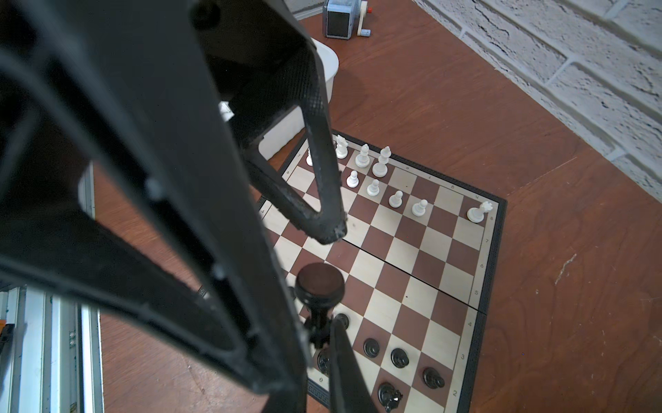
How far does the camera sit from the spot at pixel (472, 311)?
24.8 cm
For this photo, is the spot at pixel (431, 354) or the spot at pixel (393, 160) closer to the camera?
the spot at pixel (431, 354)
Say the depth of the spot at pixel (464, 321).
24.5 cm
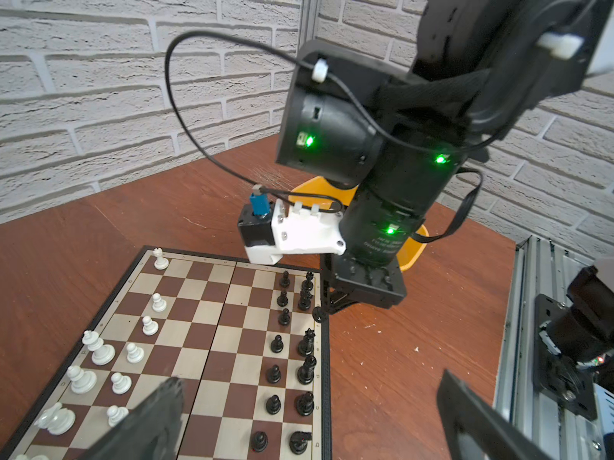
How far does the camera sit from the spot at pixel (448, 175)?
17.4 cm
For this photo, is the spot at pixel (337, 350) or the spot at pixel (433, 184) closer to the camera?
the spot at pixel (433, 184)
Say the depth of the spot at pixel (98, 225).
44.9 cm
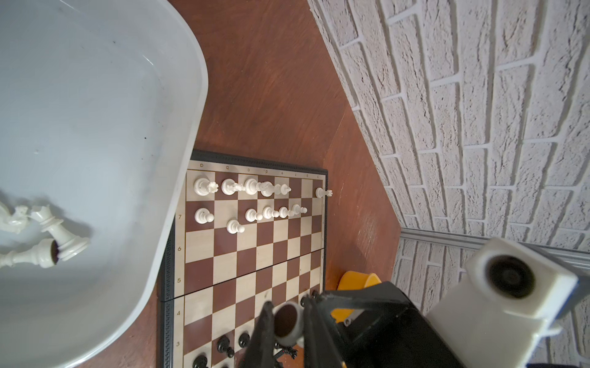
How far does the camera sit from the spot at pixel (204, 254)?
23.5 cm
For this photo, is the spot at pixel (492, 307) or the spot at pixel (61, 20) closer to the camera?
the spot at pixel (492, 307)
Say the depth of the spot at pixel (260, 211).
29.2 cm
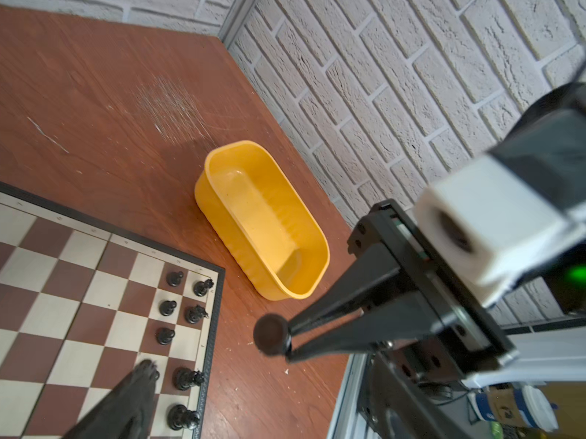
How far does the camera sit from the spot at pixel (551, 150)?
8.3 cm
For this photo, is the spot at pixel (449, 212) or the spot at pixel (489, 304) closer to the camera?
the spot at pixel (449, 212)
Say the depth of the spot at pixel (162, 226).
31.8 cm
